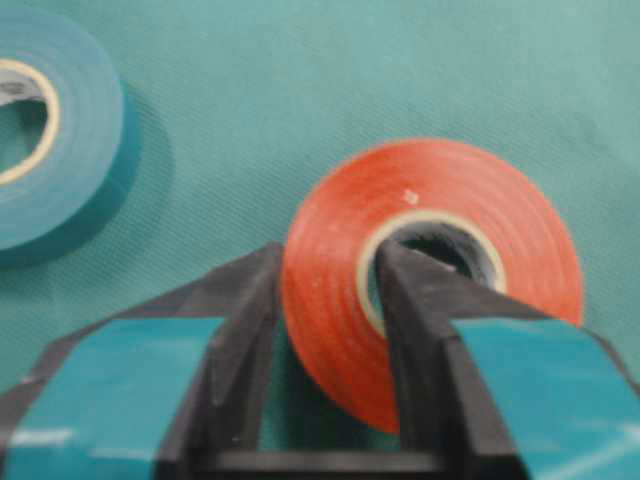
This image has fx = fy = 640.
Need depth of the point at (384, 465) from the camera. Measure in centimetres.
~7.0 centimetres
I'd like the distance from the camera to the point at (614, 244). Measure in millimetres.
~172 millimetres
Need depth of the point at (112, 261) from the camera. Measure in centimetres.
~17.3 centimetres
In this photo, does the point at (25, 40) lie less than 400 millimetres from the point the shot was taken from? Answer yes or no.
yes
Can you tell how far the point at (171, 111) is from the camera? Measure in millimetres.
~184 millimetres
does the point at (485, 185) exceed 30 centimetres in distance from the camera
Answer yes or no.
no
